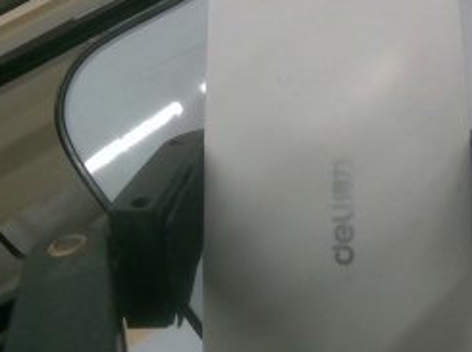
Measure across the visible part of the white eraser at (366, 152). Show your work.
True size ≈ 5.9 cm
Opposite edges: (207, 152), (469, 152)
Apparent size = 469 − 207 = 262 px
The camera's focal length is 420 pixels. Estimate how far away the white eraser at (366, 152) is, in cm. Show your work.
Depth = focal length × true size ÷ apparent size = 420 × 5.9 ÷ 262 = 9.5 cm
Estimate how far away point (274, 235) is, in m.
0.089
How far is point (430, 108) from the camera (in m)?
0.095
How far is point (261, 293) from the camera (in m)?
0.088
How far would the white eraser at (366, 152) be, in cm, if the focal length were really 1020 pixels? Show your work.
Depth = focal length × true size ÷ apparent size = 1020 × 5.9 ÷ 262 = 23.0 cm
